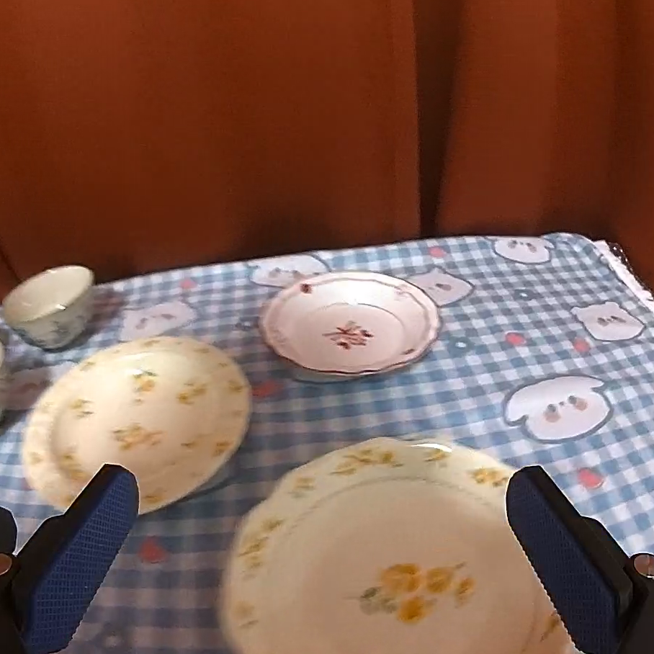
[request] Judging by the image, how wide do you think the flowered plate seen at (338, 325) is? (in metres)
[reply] 0.174 m
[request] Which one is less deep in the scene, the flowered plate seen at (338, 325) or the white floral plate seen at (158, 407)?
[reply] the white floral plate
